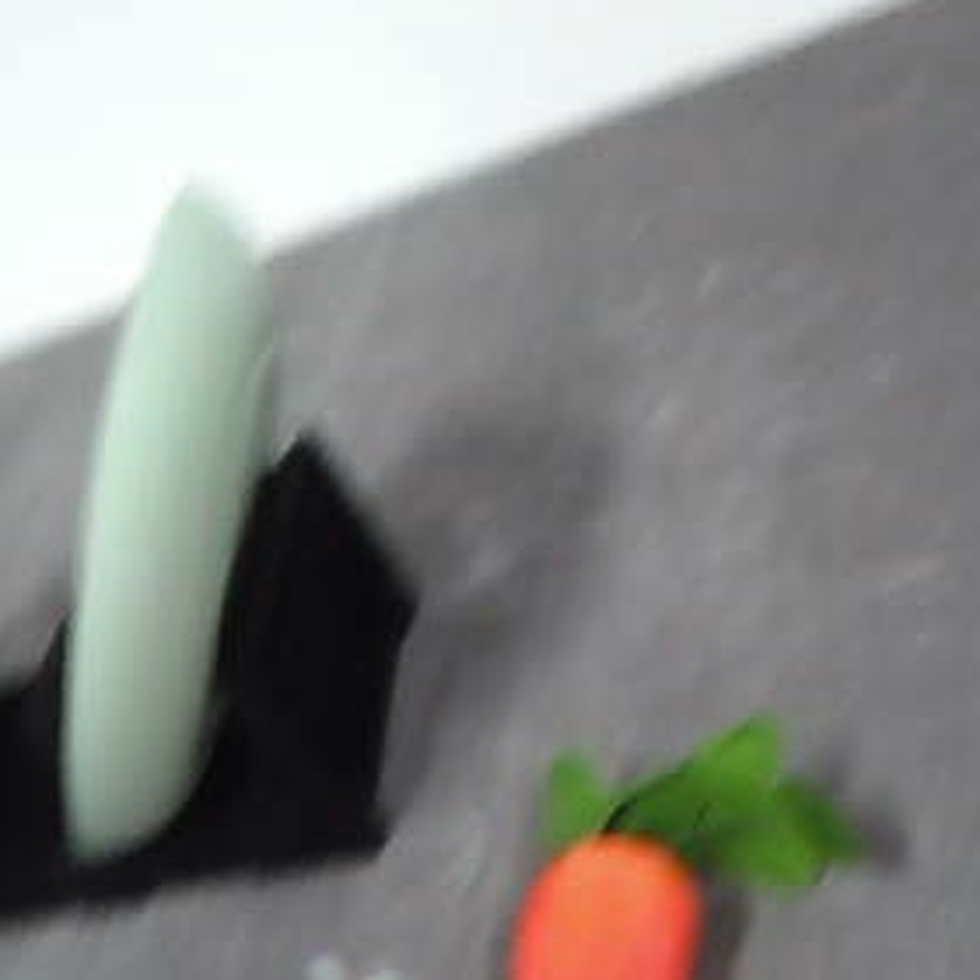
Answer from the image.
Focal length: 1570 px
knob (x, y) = knob not found
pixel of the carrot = [610, 964]
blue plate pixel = not in frame
